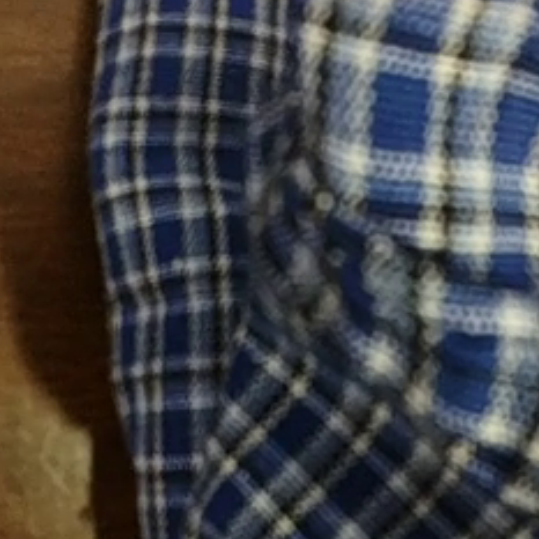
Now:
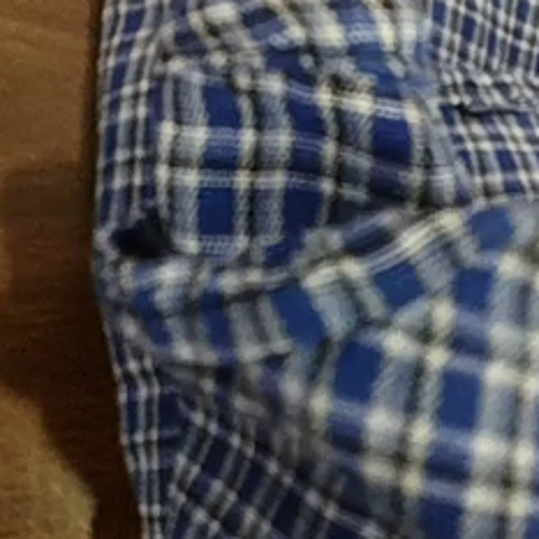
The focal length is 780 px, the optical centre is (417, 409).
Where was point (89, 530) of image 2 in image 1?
[66, 489]
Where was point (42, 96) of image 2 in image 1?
out of view
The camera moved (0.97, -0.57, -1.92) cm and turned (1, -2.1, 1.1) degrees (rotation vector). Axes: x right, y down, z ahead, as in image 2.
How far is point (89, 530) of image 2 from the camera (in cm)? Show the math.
Same point in image 1: (66, 489)
Lens distortion: too large to triangulate
Depth by eye ≈ 10.0 cm
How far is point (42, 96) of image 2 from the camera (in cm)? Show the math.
Same point in image 1: out of view, so can't triangulate
Depth by eye ≈ 9.7 cm
